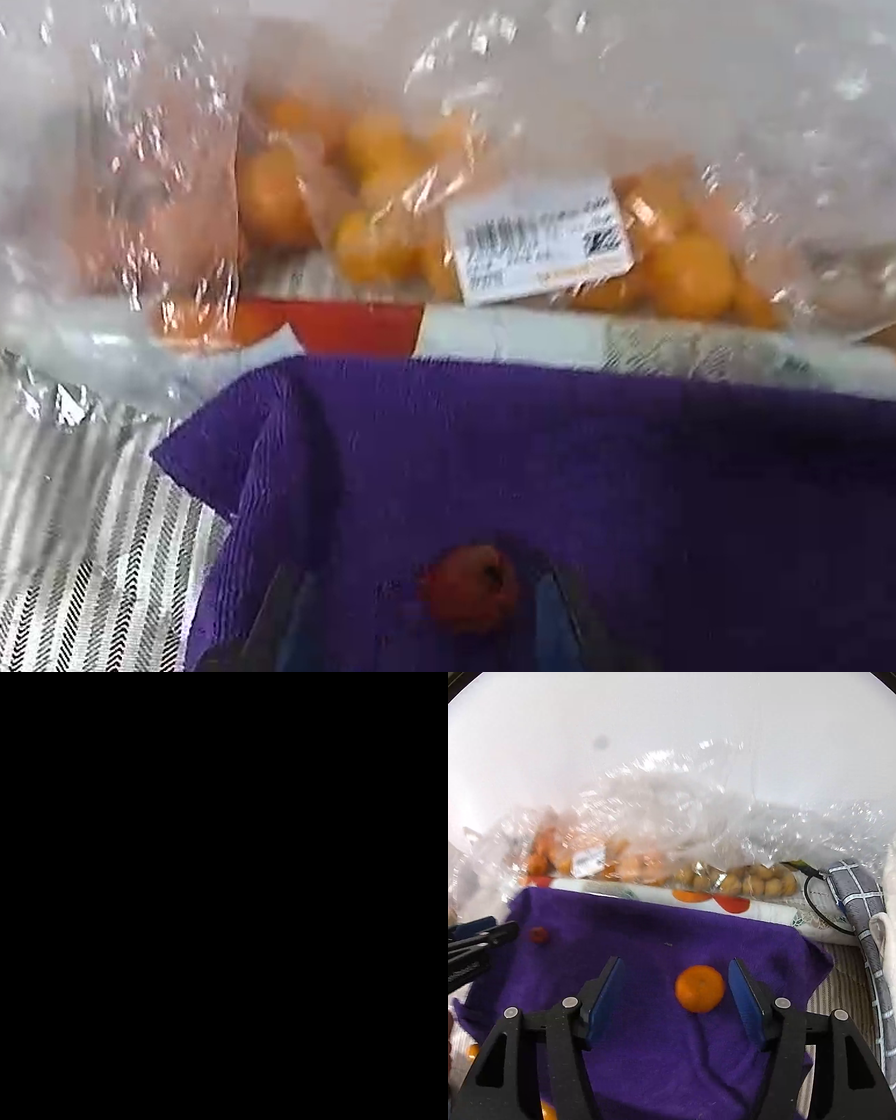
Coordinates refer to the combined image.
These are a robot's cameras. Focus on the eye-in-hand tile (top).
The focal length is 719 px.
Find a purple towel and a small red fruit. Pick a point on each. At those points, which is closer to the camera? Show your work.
Purple towel: pixel (731, 528), depth ~ 19.5 cm
Small red fruit: pixel (470, 587), depth ~ 17.2 cm
Comparison: 17.2 < 19.5
Answer: small red fruit
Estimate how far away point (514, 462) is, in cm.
19.0
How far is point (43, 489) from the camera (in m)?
0.20
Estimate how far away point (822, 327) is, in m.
0.22
